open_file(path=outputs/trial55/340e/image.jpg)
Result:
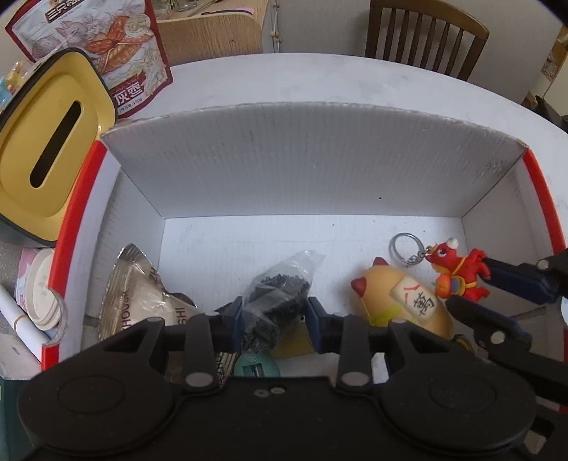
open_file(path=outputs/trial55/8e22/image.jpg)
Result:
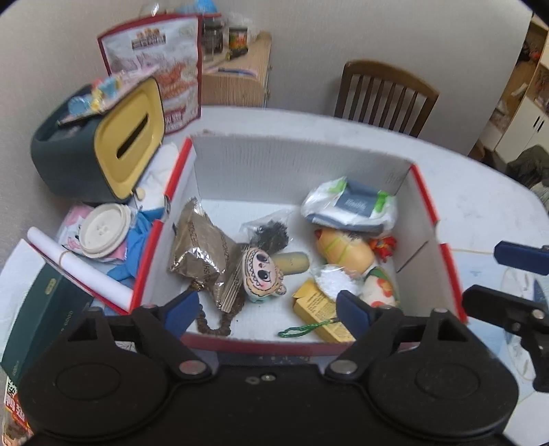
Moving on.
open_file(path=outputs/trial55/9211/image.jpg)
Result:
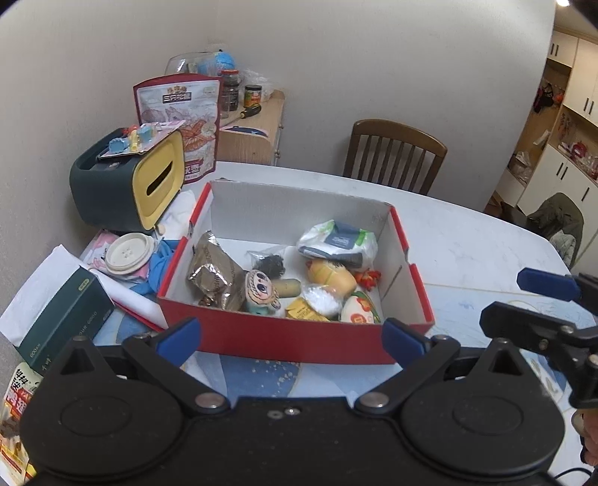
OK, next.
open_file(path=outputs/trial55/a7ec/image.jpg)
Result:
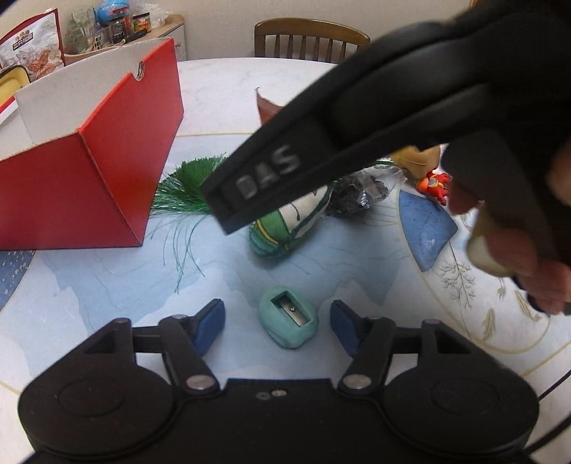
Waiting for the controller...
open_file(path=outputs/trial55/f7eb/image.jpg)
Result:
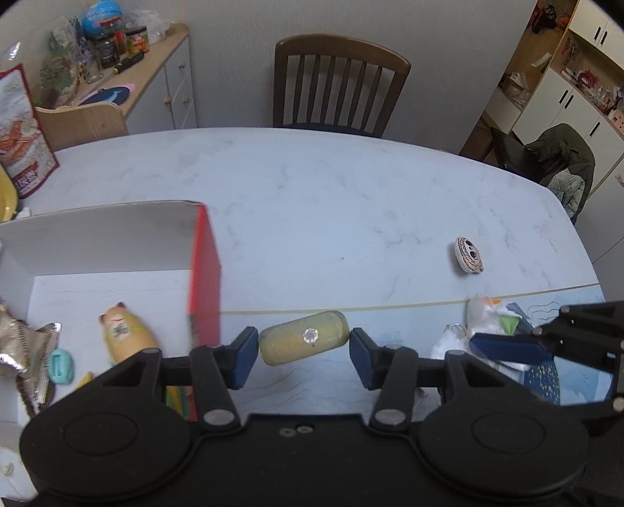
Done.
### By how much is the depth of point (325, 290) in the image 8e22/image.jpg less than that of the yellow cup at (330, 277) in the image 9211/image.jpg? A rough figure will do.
5 inches

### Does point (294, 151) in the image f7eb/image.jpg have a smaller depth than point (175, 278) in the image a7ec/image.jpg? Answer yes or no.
no

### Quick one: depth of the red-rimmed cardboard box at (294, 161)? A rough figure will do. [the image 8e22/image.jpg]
12 inches

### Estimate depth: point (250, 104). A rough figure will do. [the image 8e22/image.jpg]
20 inches

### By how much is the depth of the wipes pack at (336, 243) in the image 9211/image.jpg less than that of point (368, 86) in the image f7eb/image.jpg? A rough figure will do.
20 inches

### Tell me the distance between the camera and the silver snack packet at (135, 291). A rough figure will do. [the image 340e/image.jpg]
6 inches

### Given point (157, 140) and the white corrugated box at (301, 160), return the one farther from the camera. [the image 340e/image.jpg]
the white corrugated box at (301, 160)

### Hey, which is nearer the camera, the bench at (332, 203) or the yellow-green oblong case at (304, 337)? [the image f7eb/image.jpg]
the yellow-green oblong case

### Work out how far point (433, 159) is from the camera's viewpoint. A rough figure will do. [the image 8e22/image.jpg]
19 inches

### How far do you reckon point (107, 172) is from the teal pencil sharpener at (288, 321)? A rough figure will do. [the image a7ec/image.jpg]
6 inches

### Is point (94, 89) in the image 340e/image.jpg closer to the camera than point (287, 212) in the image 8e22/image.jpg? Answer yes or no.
yes

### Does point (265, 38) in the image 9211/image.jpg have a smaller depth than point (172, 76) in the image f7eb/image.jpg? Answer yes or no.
no

